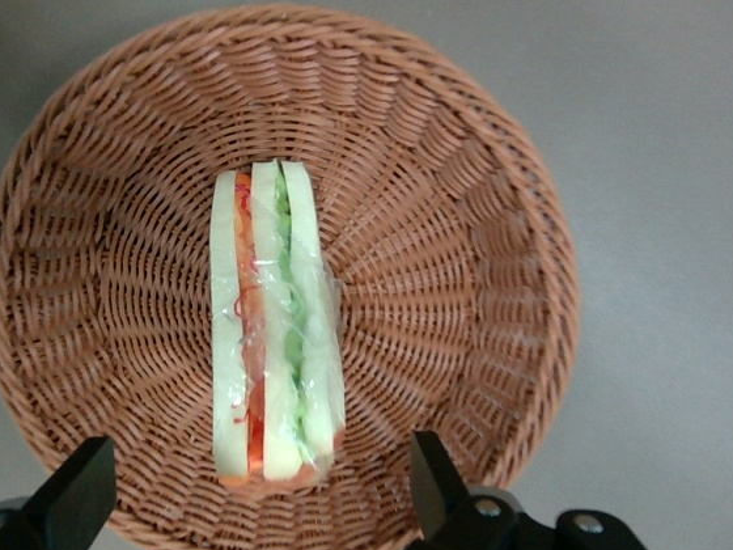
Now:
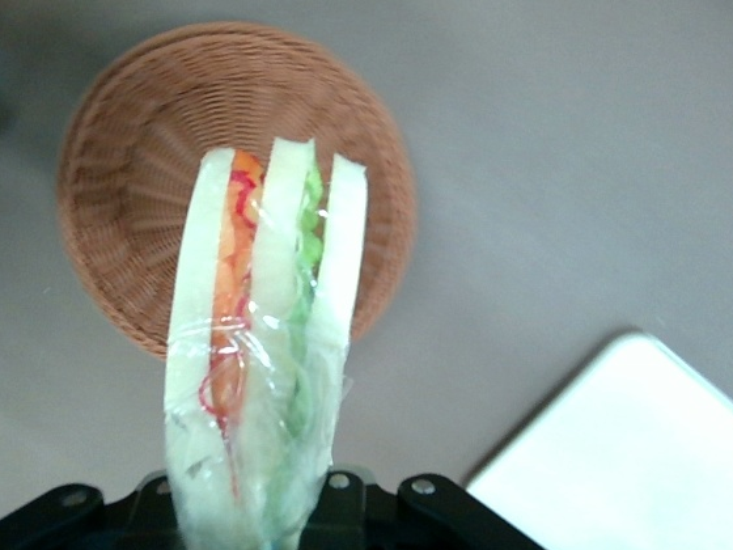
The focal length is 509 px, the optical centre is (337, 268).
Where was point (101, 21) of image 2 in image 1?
[65, 21]
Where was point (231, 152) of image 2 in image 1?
moved
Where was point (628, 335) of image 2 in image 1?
out of view
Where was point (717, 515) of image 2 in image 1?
out of view
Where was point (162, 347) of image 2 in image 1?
[153, 539]
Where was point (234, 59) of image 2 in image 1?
[276, 69]
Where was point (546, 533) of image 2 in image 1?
out of view
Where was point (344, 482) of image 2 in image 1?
on the gripper
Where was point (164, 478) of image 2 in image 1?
on the gripper
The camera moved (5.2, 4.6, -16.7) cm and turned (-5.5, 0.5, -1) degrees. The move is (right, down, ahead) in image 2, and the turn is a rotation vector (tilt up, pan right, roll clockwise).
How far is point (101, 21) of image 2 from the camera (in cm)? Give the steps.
In image 1: (65, 21)
Lens distortion: small
With the camera's turn undone = (65, 21) rotated by (5.5, -0.5, 1) degrees = (49, -49)
Disparity in y = -49 - 21 = -70 px
Pixels from centre = -49 - 268 = -317 px
Depth = (focal length * move down - pixels from centre * move ahead) / disparity = (509 * 4.6 - (-317) * (-16.7)) / (-70) = (2341.4 - 5293.9) / (-70) = -2952.5 / (-70) = 42.2 cm
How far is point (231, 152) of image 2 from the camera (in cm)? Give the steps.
In image 1: it moved, so can't triangulate
Depth: about 15.1 cm
